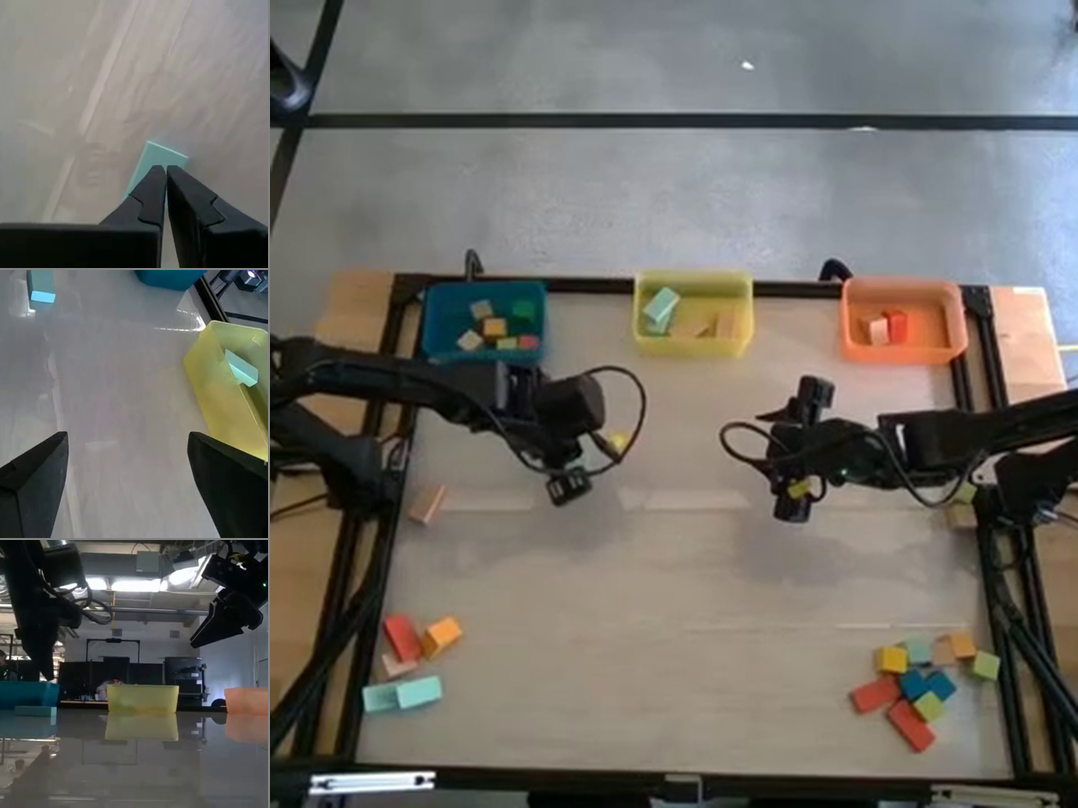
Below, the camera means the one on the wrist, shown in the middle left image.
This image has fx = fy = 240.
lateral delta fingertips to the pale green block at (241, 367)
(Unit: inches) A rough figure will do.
7 in to the right

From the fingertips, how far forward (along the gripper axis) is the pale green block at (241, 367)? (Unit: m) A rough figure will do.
about 0.24 m

